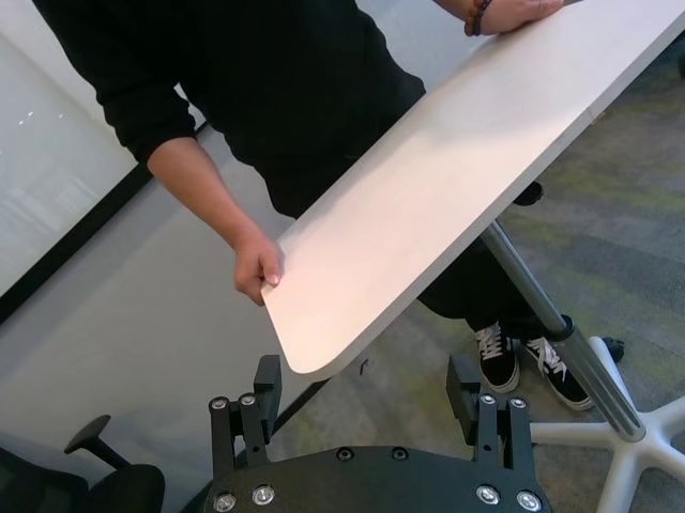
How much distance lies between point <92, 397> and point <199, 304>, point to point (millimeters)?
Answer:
Approx. 499 millimeters.
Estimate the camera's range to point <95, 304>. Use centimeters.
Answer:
Approx. 138.4 centimeters.
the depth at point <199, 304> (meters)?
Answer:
Approx. 1.492 meters.
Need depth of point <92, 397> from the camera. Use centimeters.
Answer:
Approx. 147.1 centimeters.
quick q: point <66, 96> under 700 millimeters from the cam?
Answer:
No.
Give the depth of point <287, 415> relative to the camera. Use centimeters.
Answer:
Approx. 177.1 centimeters.
